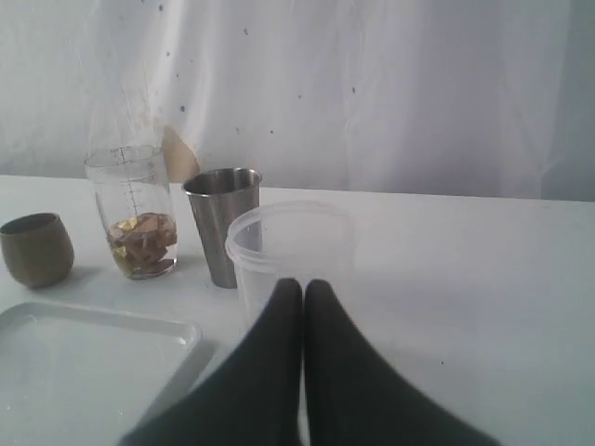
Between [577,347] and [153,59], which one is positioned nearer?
[577,347]

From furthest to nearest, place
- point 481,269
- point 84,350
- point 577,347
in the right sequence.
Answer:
point 481,269, point 84,350, point 577,347

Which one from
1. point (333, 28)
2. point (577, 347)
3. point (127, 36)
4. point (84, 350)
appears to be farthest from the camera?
point (127, 36)

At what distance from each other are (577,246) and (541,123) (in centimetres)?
21.6

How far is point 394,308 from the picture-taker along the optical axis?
0.465 m

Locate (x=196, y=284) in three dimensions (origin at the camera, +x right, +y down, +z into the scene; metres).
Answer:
(-0.119, 0.097, 0.547)

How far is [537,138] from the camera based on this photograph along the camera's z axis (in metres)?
0.692

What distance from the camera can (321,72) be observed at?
2.604 feet

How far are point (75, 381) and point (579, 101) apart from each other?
709mm

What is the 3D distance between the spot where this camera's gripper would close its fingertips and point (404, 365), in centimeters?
30.0

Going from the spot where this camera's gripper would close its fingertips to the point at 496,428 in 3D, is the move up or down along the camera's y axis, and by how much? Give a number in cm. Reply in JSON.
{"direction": "down", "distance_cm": 12.4}

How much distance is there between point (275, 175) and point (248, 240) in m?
0.532

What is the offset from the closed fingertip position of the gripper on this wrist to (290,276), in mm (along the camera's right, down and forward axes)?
(-5, 13, 172)

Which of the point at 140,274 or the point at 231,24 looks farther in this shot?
the point at 231,24

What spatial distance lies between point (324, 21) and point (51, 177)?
0.713 metres

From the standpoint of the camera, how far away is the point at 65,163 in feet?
3.630

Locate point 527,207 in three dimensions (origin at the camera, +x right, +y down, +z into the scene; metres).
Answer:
(0.335, 0.006, 0.670)

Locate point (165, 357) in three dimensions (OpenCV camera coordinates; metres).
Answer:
(-0.121, 0.142, 0.426)

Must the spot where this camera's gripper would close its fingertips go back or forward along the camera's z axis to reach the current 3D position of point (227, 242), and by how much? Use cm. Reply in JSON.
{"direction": "forward", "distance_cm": 23.0}

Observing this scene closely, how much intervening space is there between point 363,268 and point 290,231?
0.645ft

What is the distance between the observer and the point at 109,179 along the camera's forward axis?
51.4 cm

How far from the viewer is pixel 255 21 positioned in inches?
31.92

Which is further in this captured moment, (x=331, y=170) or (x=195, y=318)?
(x=331, y=170)

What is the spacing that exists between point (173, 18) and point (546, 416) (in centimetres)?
84.3

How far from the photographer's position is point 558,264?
0.517 m

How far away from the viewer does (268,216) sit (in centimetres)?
38.6

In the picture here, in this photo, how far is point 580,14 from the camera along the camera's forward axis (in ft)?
2.022
